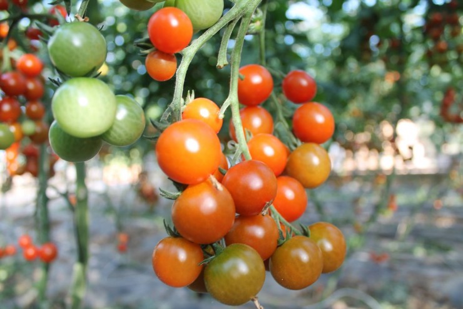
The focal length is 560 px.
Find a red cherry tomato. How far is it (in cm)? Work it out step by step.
Location: (170, 30)
Opposite edges: (159, 10), (181, 50)
Span in the image = sqrt((181 - 159)^2 + (50 - 10)^2) = 46 px
True span: about 2.5 cm
Distance = focal length * true span / span in the image = 560 * 2.5 / 46 = 30.4 cm
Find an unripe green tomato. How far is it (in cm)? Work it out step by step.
Location: (77, 49)
Opposite edges: (47, 46), (106, 51)
Span in the image = sqrt((106 - 47)^2 + (51 - 46)^2) = 59 px
True span: about 2.9 cm
Distance = focal length * true span / span in the image = 560 * 2.9 / 59 = 27.5 cm
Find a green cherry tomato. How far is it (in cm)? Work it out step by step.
Location: (84, 107)
Opposite edges: (51, 99), (115, 114)
Span in the image = sqrt((115 - 51)^2 + (114 - 99)^2) = 66 px
True span: about 3.2 cm
Distance = focal length * true span / span in the image = 560 * 3.2 / 66 = 27.2 cm
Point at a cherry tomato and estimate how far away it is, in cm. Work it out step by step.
Location: (188, 151)
Opposite edges: (156, 145), (219, 158)
Span in the image = sqrt((219 - 156)^2 + (158 - 145)^2) = 64 px
True span: about 3.3 cm
Distance = focal length * true span / span in the image = 560 * 3.3 / 64 = 28.9 cm
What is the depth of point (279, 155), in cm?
34.9
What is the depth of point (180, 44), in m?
0.30
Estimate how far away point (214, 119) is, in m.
0.31
